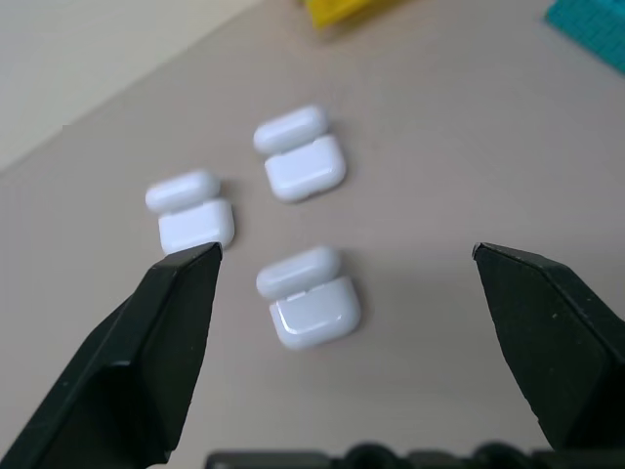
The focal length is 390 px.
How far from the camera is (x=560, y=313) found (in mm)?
70

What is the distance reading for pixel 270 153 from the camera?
241mm

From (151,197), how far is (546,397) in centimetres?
22.3

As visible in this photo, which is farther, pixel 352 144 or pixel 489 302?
pixel 352 144

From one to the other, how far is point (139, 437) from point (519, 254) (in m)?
0.084

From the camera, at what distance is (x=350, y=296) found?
202 millimetres

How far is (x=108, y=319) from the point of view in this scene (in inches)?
2.55

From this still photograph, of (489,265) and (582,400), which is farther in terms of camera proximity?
(489,265)

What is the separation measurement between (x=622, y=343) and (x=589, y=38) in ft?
0.802

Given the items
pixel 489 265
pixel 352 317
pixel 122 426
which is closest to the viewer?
pixel 122 426

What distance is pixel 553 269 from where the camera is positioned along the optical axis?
76 millimetres

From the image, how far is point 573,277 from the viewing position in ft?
0.242

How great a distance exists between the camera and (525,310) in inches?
3.15

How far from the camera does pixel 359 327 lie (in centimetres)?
20.2

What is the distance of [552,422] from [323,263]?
0.143 metres

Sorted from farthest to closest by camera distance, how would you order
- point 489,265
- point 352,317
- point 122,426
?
point 352,317
point 489,265
point 122,426

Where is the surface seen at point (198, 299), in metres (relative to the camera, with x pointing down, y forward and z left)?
(0.014, 0.082, 0.024)

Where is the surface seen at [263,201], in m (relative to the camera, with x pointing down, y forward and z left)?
(-0.021, 0.245, 0.030)

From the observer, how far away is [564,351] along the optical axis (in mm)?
68

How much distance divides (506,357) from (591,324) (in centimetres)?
2.6

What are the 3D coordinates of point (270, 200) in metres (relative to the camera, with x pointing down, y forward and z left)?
(-0.021, 0.244, 0.026)

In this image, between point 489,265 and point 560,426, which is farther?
point 489,265

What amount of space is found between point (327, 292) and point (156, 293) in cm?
14.2
